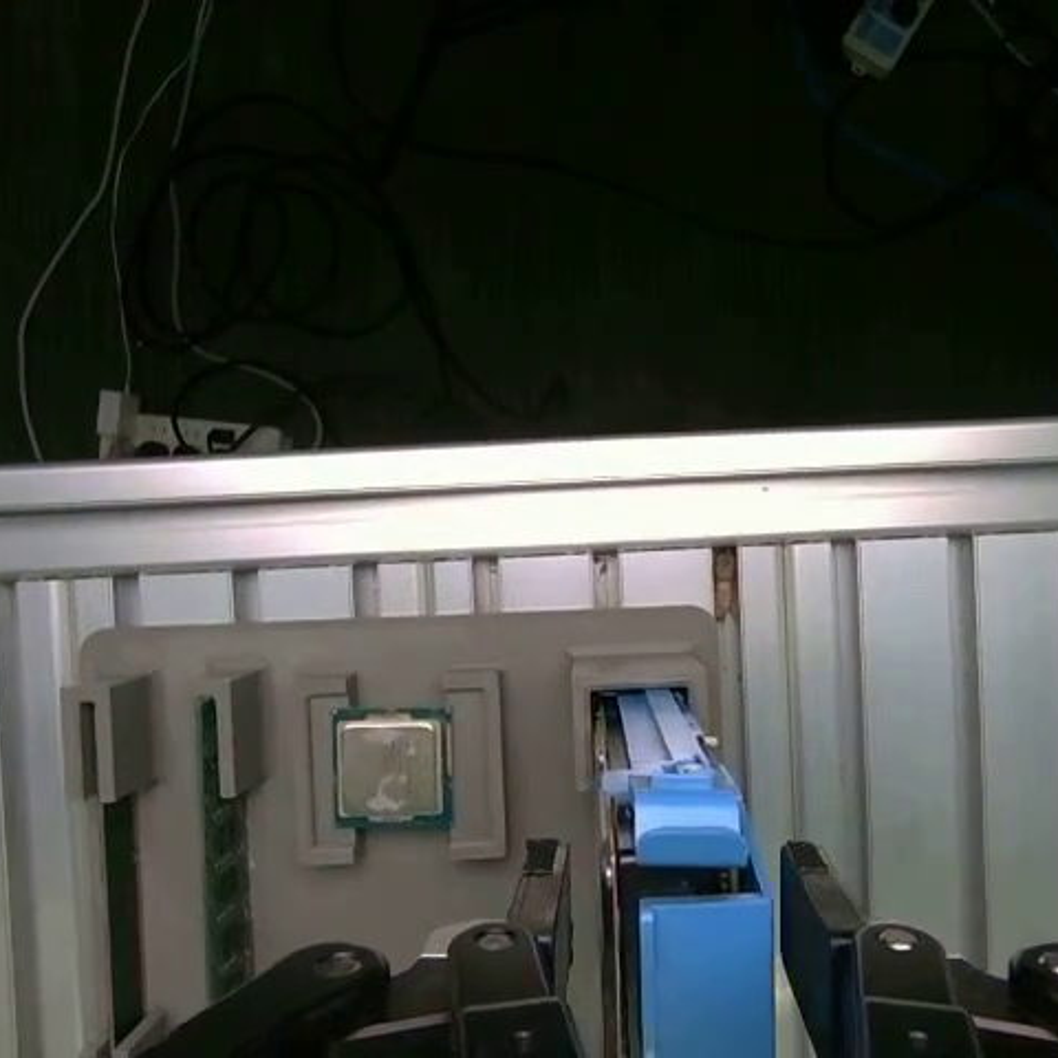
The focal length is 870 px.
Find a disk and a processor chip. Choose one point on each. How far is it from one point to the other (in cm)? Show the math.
Disk: pixel (699, 959), depth ≈ 13.2 cm
Processor chip: pixel (391, 768), depth ≈ 26.9 cm
Difference in the image plane ≈ 8.4 cm
Depth difference = 26.9 − 13.2 = 13.7 cm
Distance = √(difference in the image plane² + depth difference²) = √(8.4² + 13.7²) = 16.1 cm
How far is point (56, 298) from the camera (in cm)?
112.5
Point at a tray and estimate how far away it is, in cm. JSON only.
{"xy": [256, 649], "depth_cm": 27.9}
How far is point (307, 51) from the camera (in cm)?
110.6
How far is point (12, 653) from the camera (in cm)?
28.6
